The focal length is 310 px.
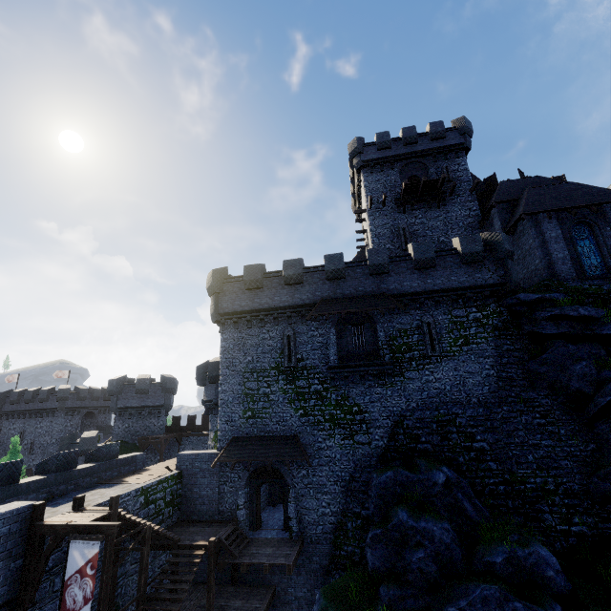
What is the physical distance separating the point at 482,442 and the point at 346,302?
1119 cm

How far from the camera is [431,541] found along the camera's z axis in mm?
13430

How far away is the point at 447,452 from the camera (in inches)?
677

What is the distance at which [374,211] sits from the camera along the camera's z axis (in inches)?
1148

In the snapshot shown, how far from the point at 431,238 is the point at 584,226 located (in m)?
10.2

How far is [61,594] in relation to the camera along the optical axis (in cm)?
1166

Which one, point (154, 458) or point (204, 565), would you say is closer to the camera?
point (204, 565)

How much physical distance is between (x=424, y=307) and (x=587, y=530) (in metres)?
13.3

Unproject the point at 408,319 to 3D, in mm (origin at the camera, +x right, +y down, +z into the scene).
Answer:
(6797, 917, 20234)

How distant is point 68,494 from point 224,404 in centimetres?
894

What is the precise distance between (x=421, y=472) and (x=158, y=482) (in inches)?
577

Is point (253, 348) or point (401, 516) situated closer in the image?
point (401, 516)

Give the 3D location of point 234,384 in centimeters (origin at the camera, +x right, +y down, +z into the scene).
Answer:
(-492, 545, 2114)

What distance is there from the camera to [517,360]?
18234mm

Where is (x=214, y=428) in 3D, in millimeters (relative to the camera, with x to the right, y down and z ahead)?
(-7834, 10541, 26250)

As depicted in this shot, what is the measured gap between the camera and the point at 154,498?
1716 cm

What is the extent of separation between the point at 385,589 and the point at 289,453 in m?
7.69

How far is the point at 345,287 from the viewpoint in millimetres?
21234

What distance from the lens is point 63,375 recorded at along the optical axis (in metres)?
56.1

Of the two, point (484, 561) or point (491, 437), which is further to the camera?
point (491, 437)

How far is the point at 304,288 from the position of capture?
71.5 feet

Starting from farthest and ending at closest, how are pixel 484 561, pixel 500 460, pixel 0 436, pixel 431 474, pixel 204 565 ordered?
pixel 0 436 → pixel 204 565 → pixel 500 460 → pixel 431 474 → pixel 484 561

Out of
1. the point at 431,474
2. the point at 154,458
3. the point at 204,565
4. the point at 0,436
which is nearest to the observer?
the point at 431,474
